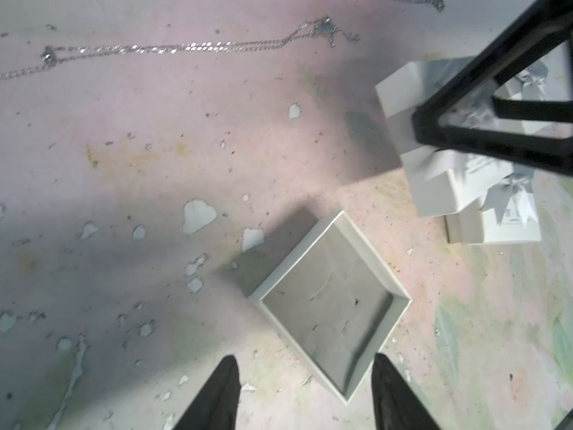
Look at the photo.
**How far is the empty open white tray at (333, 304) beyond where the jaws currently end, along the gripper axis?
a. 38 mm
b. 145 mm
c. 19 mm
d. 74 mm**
d

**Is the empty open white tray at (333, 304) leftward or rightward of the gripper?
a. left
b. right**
b

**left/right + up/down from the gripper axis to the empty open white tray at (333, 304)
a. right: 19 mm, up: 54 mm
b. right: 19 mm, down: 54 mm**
b

